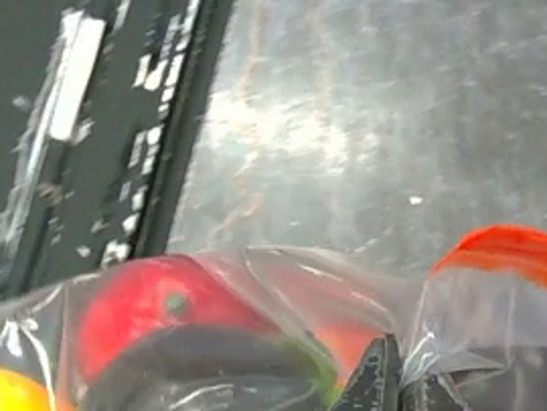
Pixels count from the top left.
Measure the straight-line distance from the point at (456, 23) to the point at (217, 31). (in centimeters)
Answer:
13.5 cm
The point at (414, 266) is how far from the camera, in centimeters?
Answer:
41.9 cm
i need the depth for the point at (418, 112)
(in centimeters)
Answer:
43.7 cm
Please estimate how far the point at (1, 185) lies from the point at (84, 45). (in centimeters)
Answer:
9.0 cm
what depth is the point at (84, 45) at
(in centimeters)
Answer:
47.1 cm
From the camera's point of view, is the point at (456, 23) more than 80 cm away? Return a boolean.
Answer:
false
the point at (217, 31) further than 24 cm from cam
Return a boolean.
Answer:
true
